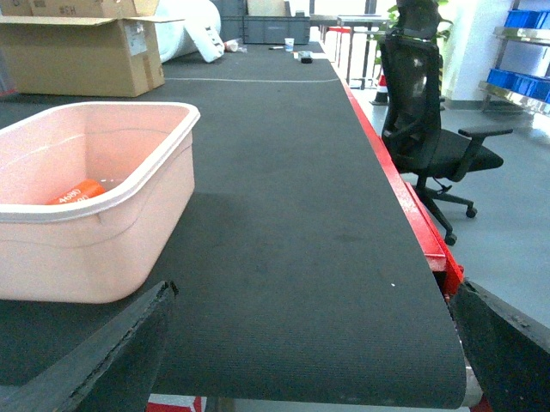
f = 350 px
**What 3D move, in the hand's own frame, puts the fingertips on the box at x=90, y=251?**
0.188 m left; 0.120 m down; 0.180 m forward

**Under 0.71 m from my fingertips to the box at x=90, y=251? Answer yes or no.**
yes

